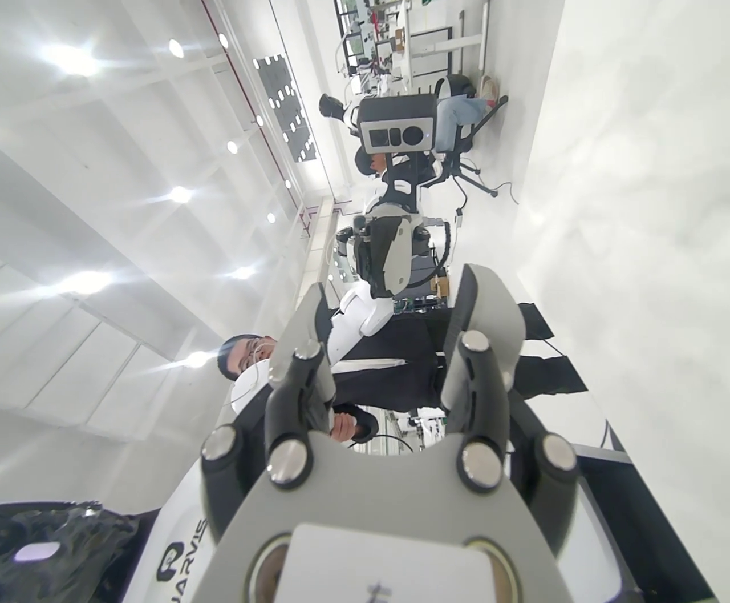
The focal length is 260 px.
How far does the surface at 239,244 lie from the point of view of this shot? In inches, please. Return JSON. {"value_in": 167.4}
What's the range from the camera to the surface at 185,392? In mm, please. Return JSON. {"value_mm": 3390}
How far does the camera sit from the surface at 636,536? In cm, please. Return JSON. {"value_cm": 44.0}
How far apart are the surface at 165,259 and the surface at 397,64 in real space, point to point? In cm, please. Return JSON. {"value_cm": 348.3}
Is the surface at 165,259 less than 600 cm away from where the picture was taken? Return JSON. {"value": true}
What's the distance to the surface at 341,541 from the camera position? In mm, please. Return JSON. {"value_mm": 47}
